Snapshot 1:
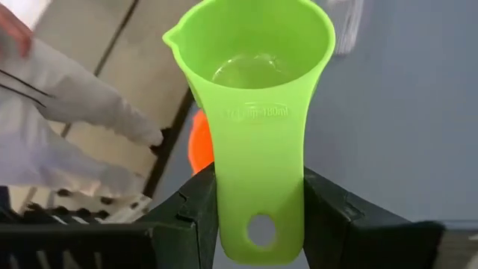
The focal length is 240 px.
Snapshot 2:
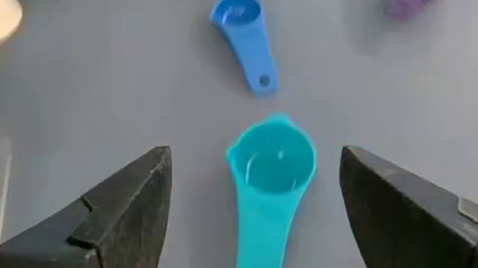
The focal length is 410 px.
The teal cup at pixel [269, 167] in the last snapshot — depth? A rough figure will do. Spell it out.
Thirty-five centimetres

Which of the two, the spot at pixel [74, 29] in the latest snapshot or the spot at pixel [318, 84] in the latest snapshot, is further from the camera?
The spot at pixel [74, 29] in the latest snapshot

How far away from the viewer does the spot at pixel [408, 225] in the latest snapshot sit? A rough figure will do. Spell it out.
Eight centimetres

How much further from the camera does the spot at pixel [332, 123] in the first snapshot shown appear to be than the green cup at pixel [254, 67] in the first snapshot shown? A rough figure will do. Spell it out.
Twelve centimetres

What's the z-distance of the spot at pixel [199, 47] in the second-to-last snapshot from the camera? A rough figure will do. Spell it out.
Twelve centimetres

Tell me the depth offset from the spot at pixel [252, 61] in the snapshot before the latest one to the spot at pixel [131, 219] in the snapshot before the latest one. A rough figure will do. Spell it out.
Sixteen centimetres

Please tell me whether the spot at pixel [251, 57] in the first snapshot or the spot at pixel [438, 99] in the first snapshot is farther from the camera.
The spot at pixel [438, 99] in the first snapshot

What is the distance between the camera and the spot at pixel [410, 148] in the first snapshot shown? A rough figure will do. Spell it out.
Twenty-one centimetres

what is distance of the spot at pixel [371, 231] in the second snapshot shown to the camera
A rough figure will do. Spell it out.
Nine centimetres

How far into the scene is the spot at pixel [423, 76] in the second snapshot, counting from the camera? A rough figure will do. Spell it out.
Forty centimetres

